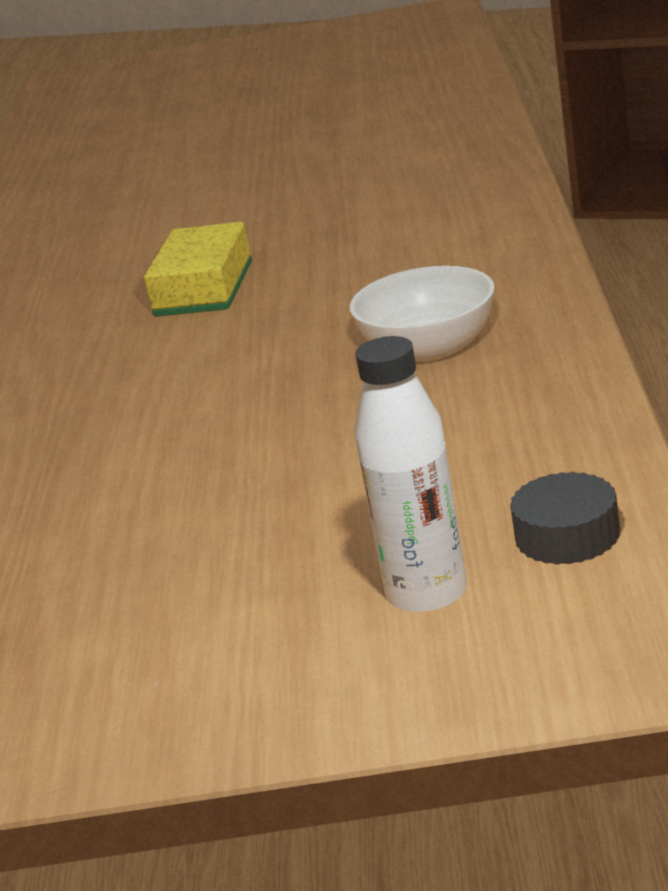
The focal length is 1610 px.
closer: the bowl at (x=426, y=305) or the cap at (x=565, y=518) = the cap
the bottle at (x=407, y=480) depth = 33.0 in
the spot at (x=178, y=201)/the sponge at (x=198, y=270) farther from lens = the spot at (x=178, y=201)
closer to camera (the spot at (x=435, y=261) vs the spot at (x=122, y=636)) = the spot at (x=122, y=636)
d(the bowl at (x=426, y=305), the sponge at (x=198, y=270)) = 7.9 in
